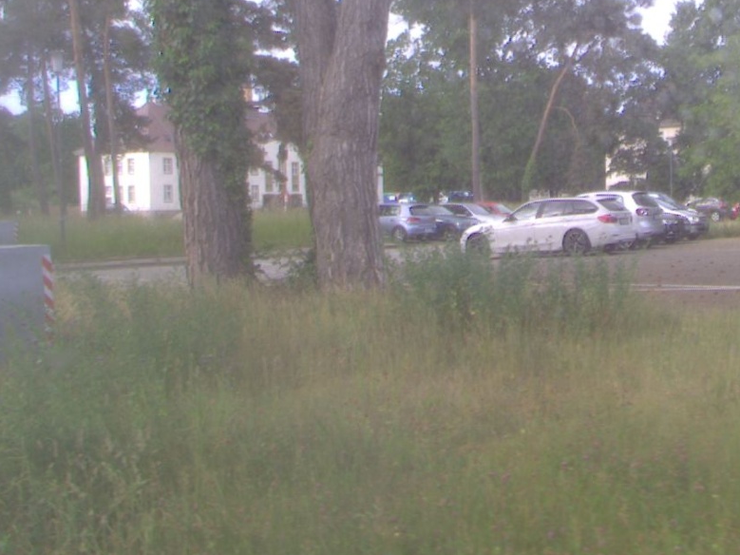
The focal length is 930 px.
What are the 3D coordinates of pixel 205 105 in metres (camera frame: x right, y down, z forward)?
(-1.67, -1.72, 10.02)

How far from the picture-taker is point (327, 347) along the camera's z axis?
721 cm

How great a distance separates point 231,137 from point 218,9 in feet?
4.24

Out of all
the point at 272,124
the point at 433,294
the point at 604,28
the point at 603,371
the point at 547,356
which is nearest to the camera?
the point at 603,371

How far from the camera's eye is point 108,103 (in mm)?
72920

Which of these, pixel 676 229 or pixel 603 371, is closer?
pixel 603 371

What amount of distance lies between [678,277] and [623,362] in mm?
7562

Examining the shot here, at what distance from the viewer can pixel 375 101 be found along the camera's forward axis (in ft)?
33.7

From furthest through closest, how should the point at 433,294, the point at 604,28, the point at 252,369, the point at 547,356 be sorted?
the point at 604,28 > the point at 433,294 > the point at 252,369 > the point at 547,356

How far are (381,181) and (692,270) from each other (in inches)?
264

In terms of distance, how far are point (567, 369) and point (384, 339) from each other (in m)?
1.53

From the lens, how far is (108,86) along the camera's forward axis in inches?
2994

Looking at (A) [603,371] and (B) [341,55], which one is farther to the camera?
(B) [341,55]

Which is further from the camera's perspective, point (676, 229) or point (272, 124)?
point (272, 124)

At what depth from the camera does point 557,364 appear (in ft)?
20.0

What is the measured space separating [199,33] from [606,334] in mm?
5372

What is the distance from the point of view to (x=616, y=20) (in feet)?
48.5

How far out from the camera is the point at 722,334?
263 inches

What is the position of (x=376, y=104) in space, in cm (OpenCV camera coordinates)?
(8, -182, 1027)

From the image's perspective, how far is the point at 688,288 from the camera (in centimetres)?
1186

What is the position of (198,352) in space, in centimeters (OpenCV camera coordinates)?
(-106, 45, 623)

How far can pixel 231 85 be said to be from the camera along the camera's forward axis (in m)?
10.1

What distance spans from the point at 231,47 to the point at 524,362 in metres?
5.41
